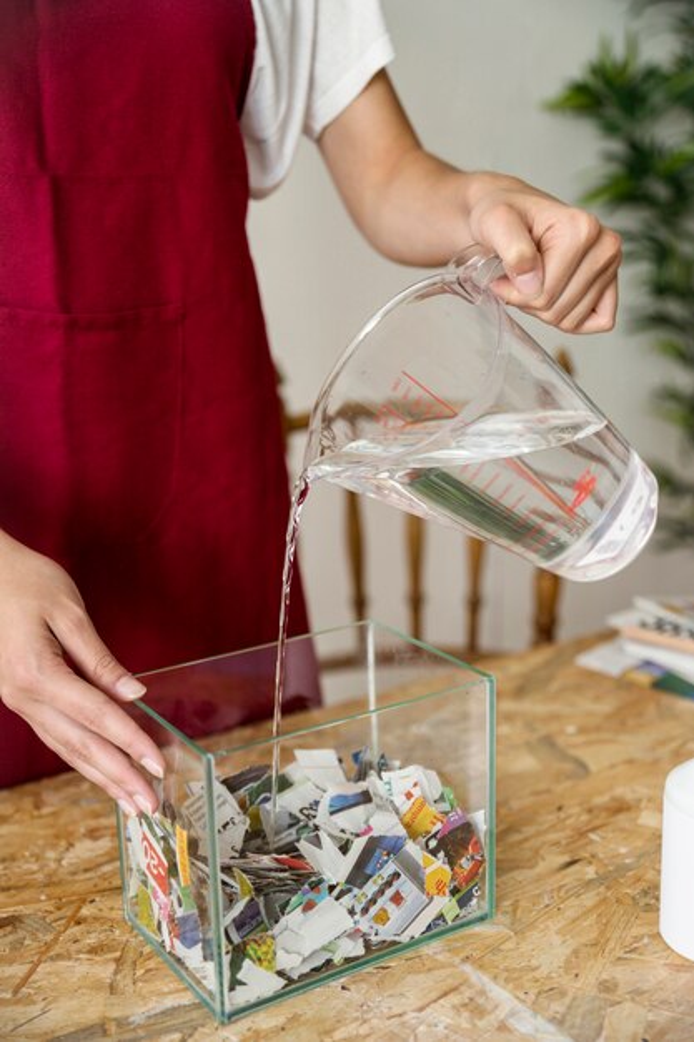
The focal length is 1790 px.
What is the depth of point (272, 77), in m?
1.26
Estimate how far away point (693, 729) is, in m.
1.24
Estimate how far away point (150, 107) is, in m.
1.17
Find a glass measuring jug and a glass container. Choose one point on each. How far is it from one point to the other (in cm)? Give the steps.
Glass measuring jug: at (481, 430), depth ≈ 92.7 cm
Glass container: at (328, 821), depth ≈ 97.2 cm
Offset across the image ≈ 22.4 cm
Depth offset = 97.2 − 92.7 = 4.5 cm
Total distance = √(offset across the image² + depth offset²) = √(22.4² + 4.5²) = 22.8 cm
